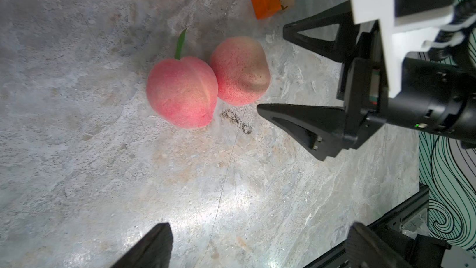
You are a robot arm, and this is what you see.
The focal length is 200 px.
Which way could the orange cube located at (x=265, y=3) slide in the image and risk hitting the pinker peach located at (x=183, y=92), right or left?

Left

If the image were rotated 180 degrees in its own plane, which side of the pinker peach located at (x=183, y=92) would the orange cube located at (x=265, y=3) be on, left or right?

Left

